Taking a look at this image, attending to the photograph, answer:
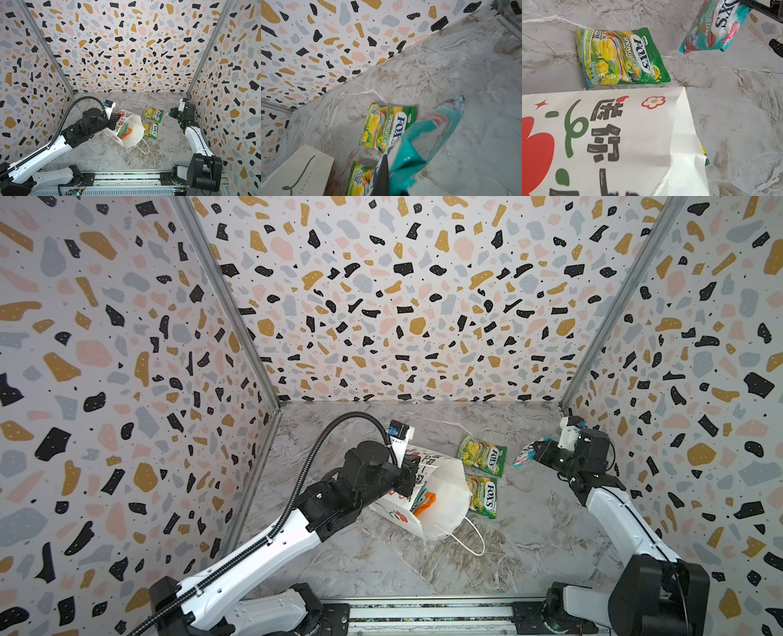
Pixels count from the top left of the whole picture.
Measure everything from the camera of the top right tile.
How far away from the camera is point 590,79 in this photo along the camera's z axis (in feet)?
1.486

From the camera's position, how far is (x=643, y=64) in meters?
0.514

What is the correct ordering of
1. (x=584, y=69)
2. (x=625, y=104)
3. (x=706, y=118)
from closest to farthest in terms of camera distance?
(x=625, y=104), (x=584, y=69), (x=706, y=118)

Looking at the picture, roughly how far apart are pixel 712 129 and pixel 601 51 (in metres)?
0.239

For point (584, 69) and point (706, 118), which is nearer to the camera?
point (584, 69)

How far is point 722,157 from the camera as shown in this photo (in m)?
0.485

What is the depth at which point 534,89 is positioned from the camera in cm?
44.0

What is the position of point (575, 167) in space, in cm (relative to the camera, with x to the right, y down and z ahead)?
(-5.3, 4.3, 18.5)

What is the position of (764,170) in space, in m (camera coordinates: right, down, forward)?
(0.187, 0.110, 0.496)

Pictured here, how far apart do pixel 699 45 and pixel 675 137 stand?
0.311 metres

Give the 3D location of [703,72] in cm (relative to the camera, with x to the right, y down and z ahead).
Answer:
(10.3, -5.1, 57.3)

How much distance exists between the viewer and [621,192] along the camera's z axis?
16.3 cm

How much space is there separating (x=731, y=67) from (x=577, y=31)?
1.109 ft

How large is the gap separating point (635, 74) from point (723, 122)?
18.1cm

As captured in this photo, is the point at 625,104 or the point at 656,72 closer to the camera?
the point at 625,104

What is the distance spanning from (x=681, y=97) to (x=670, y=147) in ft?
0.134

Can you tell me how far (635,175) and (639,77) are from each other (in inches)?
13.35

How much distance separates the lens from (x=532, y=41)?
1.594ft

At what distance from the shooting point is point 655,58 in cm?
54.2

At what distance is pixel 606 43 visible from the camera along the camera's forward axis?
49.3 centimetres

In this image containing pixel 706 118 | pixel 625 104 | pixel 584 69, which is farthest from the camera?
pixel 706 118

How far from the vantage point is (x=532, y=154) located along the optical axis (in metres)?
0.203
